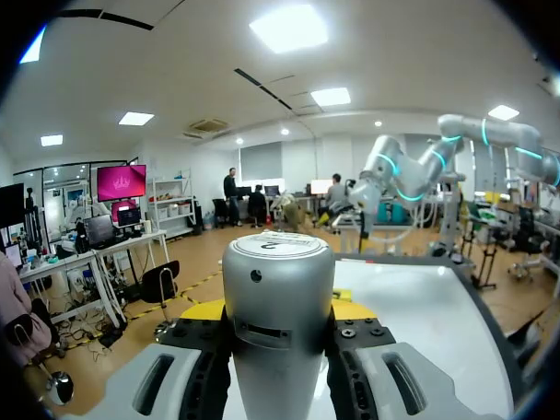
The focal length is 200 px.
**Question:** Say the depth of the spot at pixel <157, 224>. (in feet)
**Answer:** ~12.5 feet

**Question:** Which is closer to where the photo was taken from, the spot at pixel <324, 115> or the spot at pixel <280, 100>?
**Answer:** the spot at pixel <280, 100>

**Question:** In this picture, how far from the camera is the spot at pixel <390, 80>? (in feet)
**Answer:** ~6.8 feet

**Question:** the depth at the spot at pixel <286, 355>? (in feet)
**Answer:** ~0.2 feet

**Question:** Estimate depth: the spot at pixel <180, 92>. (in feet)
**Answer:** ~7.4 feet

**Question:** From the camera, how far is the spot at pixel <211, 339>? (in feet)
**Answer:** ~0.2 feet

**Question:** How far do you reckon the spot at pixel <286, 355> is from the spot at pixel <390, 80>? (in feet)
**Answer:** ~10.7 feet

